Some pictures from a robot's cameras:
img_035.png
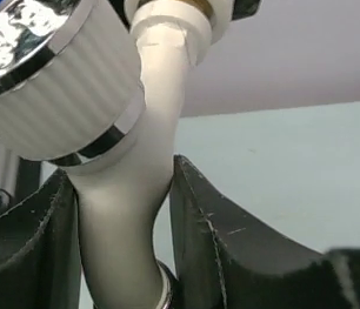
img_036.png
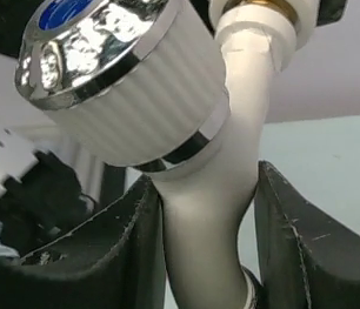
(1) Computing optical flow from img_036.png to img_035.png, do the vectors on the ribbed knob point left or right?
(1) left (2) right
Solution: (1) left
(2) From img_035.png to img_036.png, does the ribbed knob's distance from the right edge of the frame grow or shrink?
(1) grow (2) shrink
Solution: (2) shrink
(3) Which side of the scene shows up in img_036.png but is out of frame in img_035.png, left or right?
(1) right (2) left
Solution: (2) left
